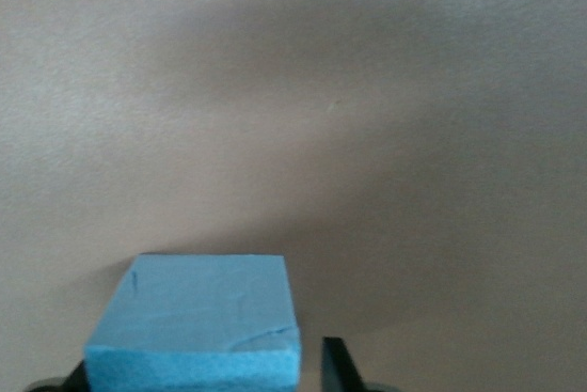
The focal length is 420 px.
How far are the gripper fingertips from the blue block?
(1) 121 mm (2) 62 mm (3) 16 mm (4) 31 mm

(2)

